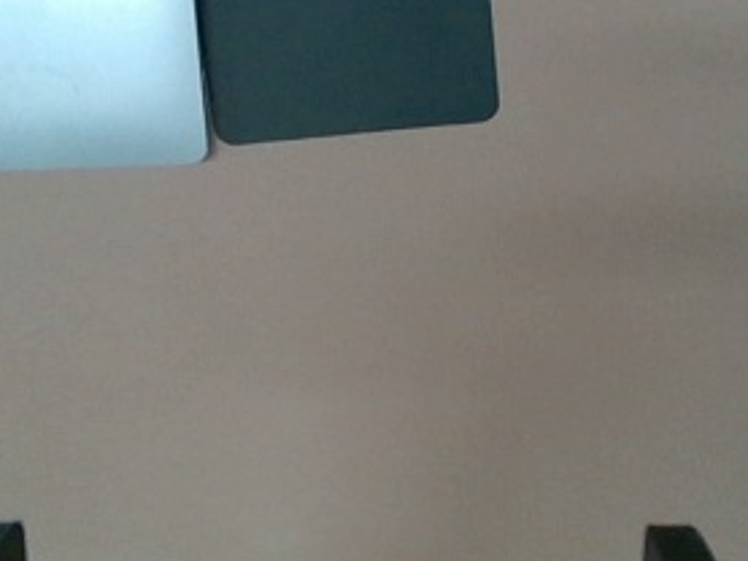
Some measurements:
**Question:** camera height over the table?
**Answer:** approximately 590 mm

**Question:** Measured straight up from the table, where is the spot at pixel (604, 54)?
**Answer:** approximately 0 mm

